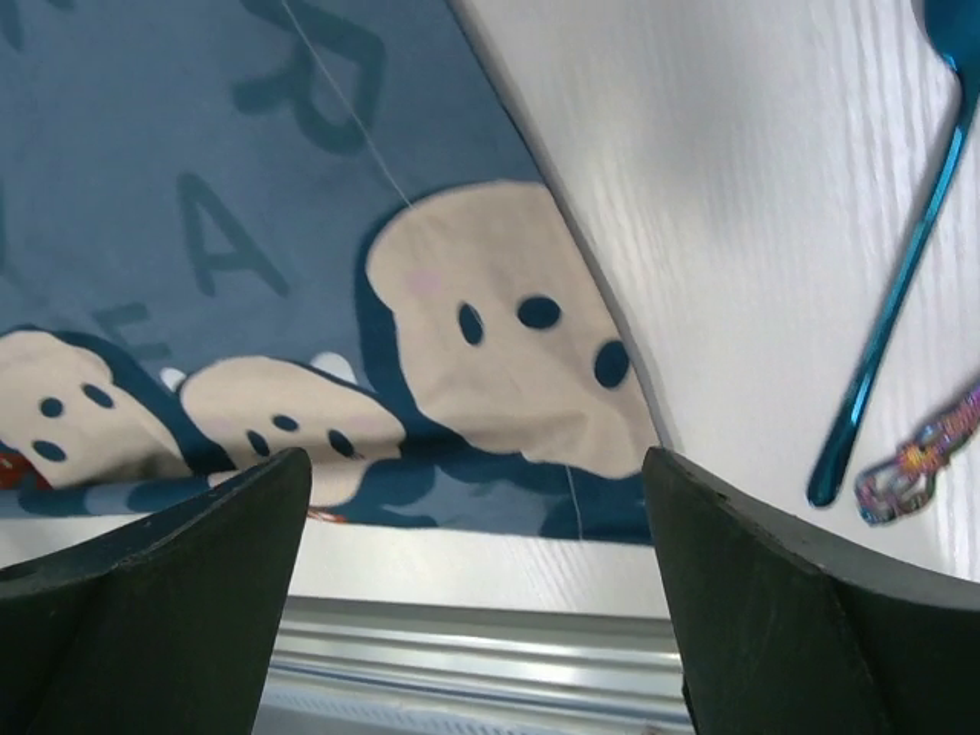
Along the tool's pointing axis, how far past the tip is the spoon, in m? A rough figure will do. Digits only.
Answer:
0.08
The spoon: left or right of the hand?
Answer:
right
